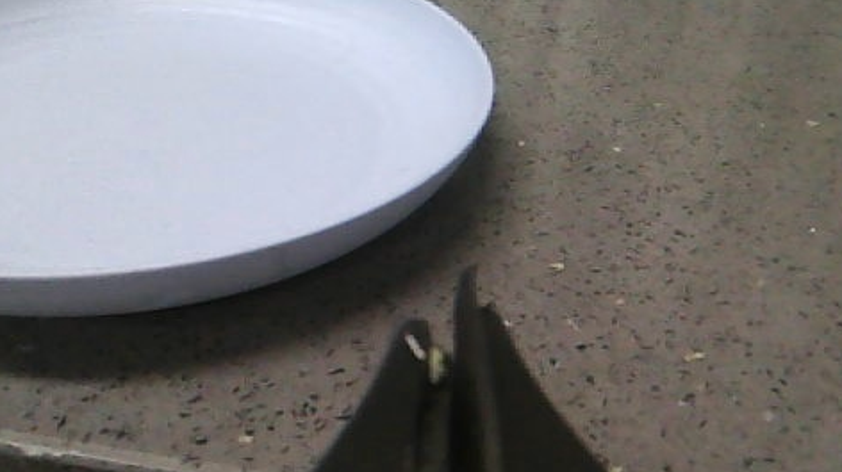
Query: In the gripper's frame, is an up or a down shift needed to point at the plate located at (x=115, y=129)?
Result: down
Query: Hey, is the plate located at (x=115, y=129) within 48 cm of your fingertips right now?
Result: yes
